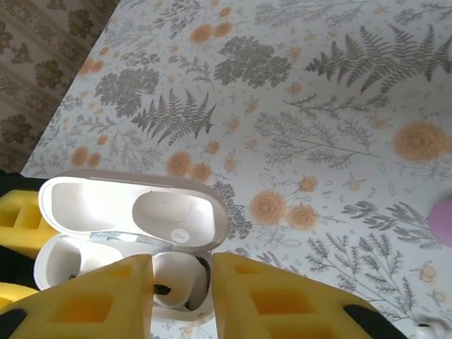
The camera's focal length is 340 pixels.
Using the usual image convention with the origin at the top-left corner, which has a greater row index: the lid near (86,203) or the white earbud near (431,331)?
the white earbud
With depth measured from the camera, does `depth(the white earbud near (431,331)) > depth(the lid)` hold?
yes
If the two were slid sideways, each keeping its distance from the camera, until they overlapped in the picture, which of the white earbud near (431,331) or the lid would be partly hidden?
the white earbud
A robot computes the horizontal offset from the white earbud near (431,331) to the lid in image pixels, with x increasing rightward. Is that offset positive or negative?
negative
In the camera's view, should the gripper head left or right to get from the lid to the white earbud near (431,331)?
right
